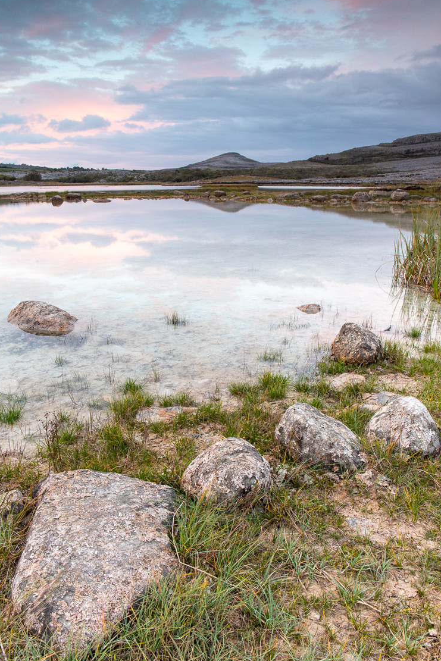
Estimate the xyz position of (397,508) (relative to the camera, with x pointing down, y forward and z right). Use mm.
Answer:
(1203, 2777, 1195)

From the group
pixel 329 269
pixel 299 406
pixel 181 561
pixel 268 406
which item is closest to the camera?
pixel 181 561

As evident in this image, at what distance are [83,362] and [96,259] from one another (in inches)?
296

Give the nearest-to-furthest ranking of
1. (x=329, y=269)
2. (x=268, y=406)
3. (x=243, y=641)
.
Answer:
(x=243, y=641) → (x=268, y=406) → (x=329, y=269)

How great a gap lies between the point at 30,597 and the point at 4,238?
1684 cm

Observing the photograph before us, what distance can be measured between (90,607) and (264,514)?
4.07 feet

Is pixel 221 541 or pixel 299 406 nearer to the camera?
pixel 221 541

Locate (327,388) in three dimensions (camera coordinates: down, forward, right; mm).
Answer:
(641, 4555, 1182)

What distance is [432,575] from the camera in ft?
7.31

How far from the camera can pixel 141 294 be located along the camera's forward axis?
8601mm

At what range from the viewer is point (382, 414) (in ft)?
11.6

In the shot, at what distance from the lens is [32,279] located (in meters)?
10.0

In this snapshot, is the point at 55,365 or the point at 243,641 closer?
the point at 243,641

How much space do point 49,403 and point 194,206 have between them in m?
28.8

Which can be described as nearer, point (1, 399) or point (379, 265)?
point (1, 399)

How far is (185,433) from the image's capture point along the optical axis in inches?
149

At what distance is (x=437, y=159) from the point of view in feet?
252

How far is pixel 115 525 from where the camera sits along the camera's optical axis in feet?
7.31

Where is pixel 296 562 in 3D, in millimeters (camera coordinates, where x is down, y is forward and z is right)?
(1299, 2299, 423)

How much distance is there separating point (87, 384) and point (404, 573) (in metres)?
3.65

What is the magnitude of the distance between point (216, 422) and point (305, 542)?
1629 mm

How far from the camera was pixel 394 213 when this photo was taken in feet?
77.9

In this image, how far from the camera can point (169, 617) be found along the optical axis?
70.5 inches
